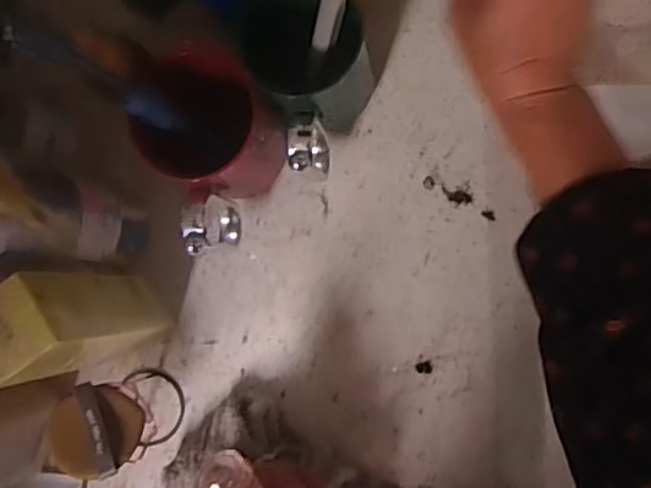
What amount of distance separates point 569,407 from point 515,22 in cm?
21.0

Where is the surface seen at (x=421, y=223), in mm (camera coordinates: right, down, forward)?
(66, -15, 454)

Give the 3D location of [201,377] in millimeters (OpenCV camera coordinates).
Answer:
(-80, 88, 471)

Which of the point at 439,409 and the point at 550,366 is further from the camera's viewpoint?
the point at 439,409

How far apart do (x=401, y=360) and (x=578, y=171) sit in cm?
17.0

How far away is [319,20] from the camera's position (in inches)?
15.14

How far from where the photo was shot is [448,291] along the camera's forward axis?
17.62 inches

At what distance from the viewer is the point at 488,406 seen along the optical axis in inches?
17.25

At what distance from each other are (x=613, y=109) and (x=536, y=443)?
0.30 meters

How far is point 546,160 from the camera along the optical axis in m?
0.36

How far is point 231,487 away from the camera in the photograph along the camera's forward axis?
352mm

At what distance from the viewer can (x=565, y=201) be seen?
346 millimetres

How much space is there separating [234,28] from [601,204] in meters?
0.22

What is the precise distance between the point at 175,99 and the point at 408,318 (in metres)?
0.20

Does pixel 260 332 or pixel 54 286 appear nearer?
pixel 54 286

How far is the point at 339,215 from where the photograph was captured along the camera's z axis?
0.46 metres

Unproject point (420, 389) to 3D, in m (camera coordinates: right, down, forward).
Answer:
(0.064, 0.094, 0.447)

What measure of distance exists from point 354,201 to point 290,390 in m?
0.13

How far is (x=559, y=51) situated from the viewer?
372mm

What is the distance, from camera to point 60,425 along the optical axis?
41.3 centimetres

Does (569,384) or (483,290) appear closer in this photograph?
(569,384)
